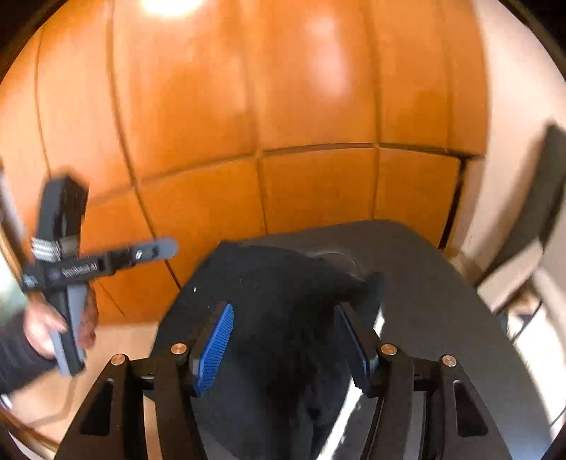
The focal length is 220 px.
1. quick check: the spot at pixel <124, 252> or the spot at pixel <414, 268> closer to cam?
The spot at pixel <124, 252>.
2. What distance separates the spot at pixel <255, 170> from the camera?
609 mm.
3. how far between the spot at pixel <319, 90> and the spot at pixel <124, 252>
617 mm.
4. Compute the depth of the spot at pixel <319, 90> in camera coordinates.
495 mm.
